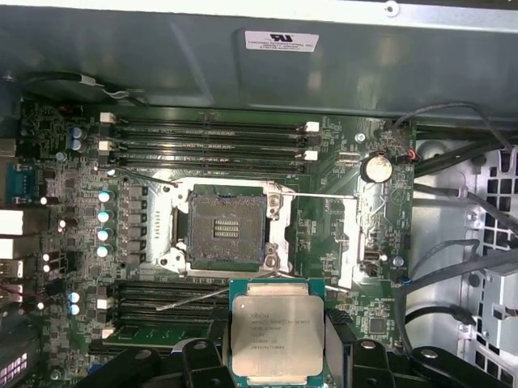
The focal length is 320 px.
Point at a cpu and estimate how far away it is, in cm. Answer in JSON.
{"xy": [277, 331], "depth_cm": 14.4}
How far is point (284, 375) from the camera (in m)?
0.145
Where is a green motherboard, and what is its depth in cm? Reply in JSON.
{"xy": [341, 161], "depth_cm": 24.8}
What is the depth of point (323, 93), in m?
0.202
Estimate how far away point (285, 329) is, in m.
0.144
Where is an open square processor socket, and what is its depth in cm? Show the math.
Pixel: (225, 229)
Endpoints: (172, 225), (284, 231)
Apparent size = sqrt((284 - 172)**2 + (231 - 225)**2) = 112 px
Real size ~ 8.5 cm
Depth = focal length * real size / apparent size = 320 * 8.5 / 112 = 24.3 cm
